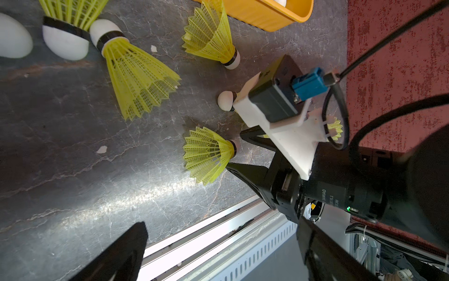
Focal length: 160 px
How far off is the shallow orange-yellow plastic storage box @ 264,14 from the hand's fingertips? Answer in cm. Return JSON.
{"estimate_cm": 26.0}
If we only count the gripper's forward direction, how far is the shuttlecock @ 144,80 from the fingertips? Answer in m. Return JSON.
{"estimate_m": 0.070}
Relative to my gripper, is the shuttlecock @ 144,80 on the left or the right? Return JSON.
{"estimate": "left"}
